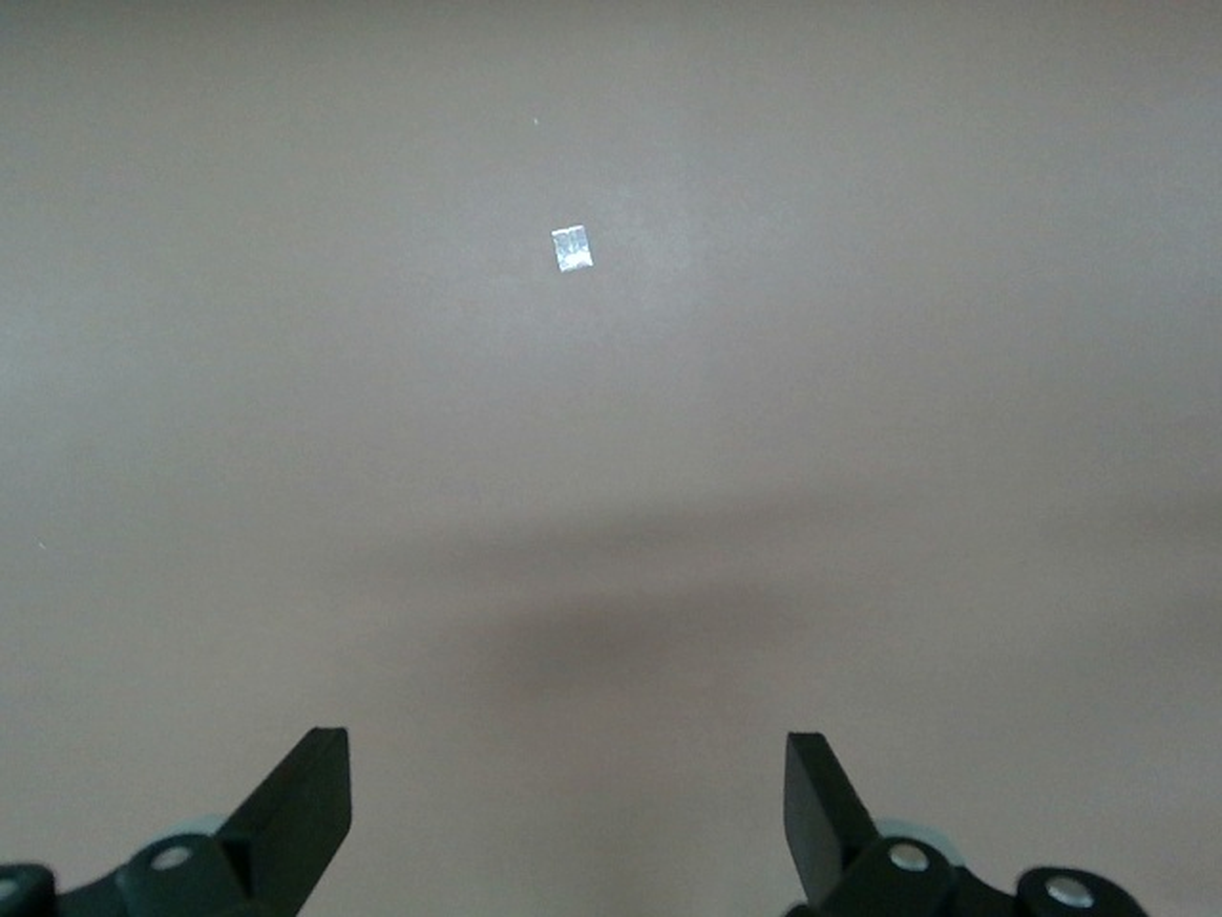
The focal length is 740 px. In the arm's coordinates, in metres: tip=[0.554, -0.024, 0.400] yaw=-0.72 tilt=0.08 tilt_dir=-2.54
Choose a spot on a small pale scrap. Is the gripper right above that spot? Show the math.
Small pale scrap: at (569, 239)
Going straight down, the gripper lands at: (613, 461)
Offset right in the picture ≈ -0.030 m
Offset up in the picture ≈ 0.166 m
Picture right, in the arm's axes = (cos(yaw), sin(yaw)) = (cos(-0.72), sin(-0.72)) = (0.752, -0.659)
Picture up, in the arm's axes = (-sin(yaw), cos(yaw)) = (0.659, 0.752)
Move = offset right × picture right + offset up × picture up = -0.030 × (0.752, -0.659) + 0.166 × (0.659, 0.752) = (0.087, 0.145) m
New position = tip + move = (0.554, -0.024) + (0.087, 0.145) = (0.641, 0.121) m
Length of the move = √(0.087² + 0.145²) = 0.169 m
Lined up (within 0.02 m)? 0.169 ≥ 0.02, so no
